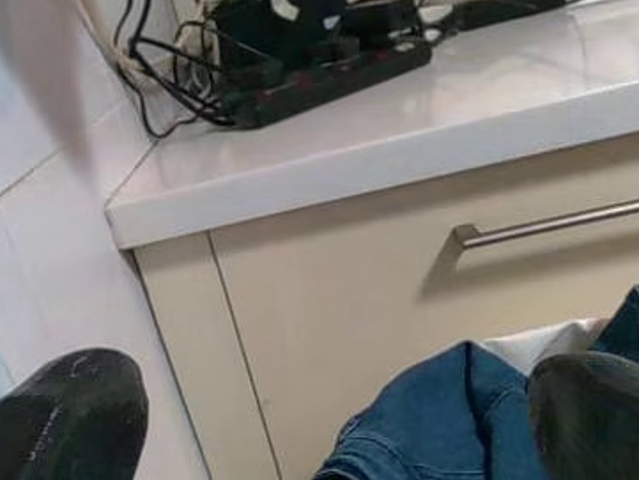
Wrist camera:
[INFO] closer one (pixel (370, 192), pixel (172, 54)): pixel (370, 192)
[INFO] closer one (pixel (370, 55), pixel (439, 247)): pixel (439, 247)
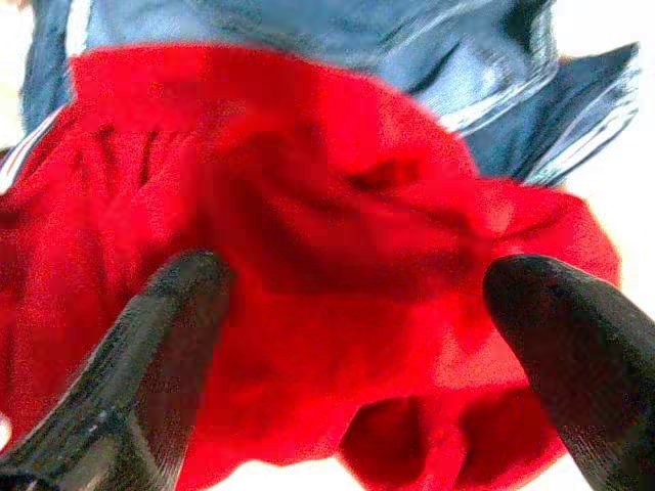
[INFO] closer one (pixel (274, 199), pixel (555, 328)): pixel (555, 328)
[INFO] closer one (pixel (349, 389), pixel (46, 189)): pixel (349, 389)
